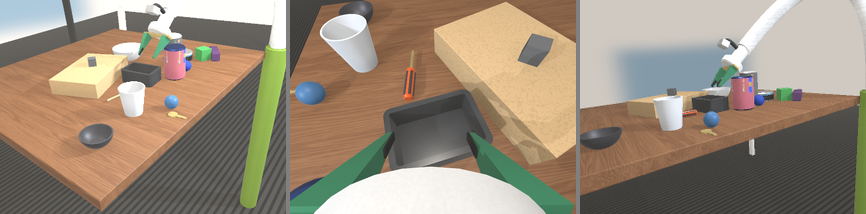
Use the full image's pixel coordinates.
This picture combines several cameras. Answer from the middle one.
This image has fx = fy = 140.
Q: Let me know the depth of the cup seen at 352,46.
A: 228 mm
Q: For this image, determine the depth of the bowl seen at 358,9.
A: 380 mm
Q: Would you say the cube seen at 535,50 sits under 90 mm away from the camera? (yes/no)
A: no
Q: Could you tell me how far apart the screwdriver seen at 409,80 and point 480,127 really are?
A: 141 mm
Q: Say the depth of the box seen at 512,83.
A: 194 mm
